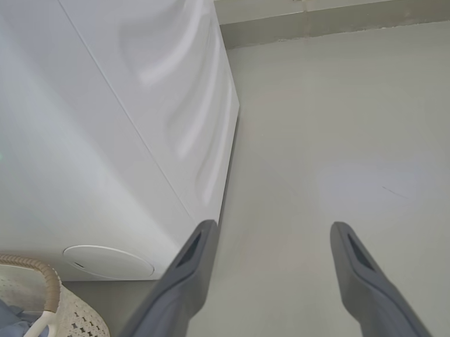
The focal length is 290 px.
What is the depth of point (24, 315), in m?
0.366
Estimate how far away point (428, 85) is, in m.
0.591
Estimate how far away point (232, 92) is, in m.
0.583
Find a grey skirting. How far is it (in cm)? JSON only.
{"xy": [415, 9], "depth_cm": 74.1}
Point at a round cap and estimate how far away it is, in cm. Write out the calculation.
Pixel: (106, 259)
Opposite edges: (63, 250), (150, 274)
Size in pixels = sqrt((150 - 63)^2 + (274 - 250)^2) = 90 px
Actual size ≈ 10.4 cm
Distance from the camera = focal length * actual size / size in pixels = 290 * 10.4 / 90 = 33.5 cm
